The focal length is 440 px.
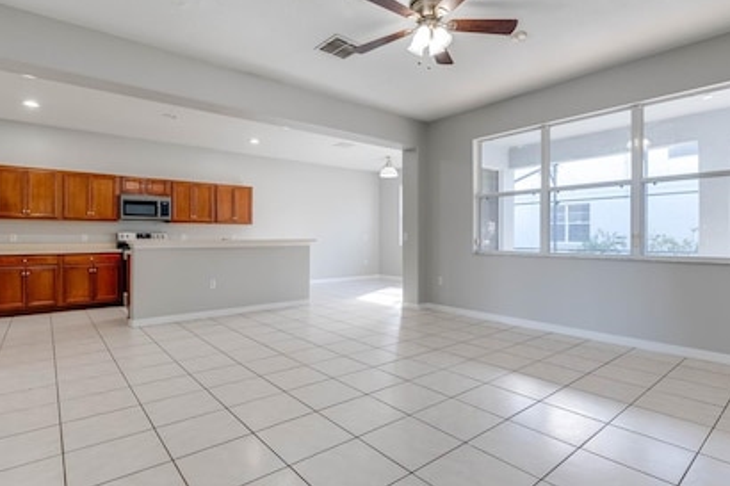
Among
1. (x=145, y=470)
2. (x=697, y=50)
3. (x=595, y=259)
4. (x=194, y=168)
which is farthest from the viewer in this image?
(x=194, y=168)

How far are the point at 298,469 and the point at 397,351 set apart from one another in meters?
2.00

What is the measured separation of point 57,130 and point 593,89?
7.16 m

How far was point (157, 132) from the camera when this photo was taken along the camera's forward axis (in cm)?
673

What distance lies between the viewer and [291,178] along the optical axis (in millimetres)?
9131

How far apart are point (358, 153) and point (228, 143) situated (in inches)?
93.9

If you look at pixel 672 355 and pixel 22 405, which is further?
pixel 672 355

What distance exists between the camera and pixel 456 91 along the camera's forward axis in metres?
4.90

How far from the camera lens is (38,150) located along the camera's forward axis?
20.8ft

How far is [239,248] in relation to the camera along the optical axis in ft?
19.5

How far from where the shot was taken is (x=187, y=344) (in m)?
4.23

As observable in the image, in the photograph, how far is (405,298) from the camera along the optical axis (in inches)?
252

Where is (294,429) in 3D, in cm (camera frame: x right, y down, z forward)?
(-38, 103, 242)

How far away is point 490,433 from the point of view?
2.37m

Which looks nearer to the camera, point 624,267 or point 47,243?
point 624,267

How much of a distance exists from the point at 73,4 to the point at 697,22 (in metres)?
4.69

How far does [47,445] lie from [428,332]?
3375 millimetres

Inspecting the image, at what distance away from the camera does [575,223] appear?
15.1 ft

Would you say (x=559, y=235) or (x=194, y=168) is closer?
(x=559, y=235)

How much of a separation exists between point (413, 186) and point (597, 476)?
467cm

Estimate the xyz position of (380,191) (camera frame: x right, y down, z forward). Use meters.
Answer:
(0.39, -1.28, 10.69)

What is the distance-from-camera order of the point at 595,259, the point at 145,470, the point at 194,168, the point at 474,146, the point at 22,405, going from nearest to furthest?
the point at 145,470 < the point at 22,405 < the point at 595,259 < the point at 474,146 < the point at 194,168

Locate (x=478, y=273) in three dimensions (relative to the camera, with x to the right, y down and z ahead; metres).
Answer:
(1.44, 0.38, 5.51)
